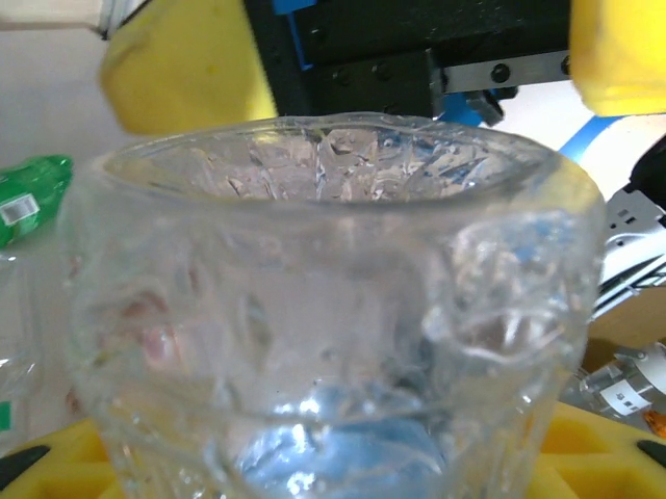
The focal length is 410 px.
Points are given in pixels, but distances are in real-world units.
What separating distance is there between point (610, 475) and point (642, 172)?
43.2cm

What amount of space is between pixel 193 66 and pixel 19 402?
27.7 centimetres

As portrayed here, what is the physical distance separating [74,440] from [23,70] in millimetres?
673

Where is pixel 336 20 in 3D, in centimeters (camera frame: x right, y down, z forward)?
(0.1, -7.7, 13.7)

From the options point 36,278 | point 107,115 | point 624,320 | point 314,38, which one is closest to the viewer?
point 314,38

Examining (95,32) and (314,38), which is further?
(95,32)

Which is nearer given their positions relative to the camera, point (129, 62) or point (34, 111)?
point (129, 62)

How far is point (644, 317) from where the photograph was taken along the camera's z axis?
706mm

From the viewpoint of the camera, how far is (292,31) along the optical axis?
14.5cm

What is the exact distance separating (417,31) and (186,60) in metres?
0.07

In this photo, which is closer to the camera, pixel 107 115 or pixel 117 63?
pixel 117 63

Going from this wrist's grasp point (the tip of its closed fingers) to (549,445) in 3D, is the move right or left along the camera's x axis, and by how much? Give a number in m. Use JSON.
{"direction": "right", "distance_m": 0.035}

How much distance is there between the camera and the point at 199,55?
11.6cm

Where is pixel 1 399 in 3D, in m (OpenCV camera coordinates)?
(-0.215, 0.098, 0.262)

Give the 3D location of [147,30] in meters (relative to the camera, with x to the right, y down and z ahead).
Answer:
(-0.048, -0.056, 0.104)

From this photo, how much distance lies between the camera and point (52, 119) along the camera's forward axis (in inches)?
20.33

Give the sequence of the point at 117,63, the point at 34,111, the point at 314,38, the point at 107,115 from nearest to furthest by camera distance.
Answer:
the point at 117,63 → the point at 314,38 → the point at 34,111 → the point at 107,115

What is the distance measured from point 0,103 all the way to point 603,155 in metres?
0.78

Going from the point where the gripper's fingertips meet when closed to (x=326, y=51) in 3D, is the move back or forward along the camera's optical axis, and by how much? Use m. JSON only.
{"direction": "forward", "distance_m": 0.051}

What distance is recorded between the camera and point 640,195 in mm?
384

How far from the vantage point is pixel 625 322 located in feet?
2.38

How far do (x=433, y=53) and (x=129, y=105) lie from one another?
9.2 centimetres

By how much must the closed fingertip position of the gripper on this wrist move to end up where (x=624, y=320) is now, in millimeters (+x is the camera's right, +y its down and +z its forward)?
(518, 93, 628)

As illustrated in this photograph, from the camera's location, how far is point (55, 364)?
32.3cm

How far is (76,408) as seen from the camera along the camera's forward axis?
12.18 inches

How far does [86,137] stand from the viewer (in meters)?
0.53

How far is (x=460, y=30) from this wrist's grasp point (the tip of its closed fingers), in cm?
11.0
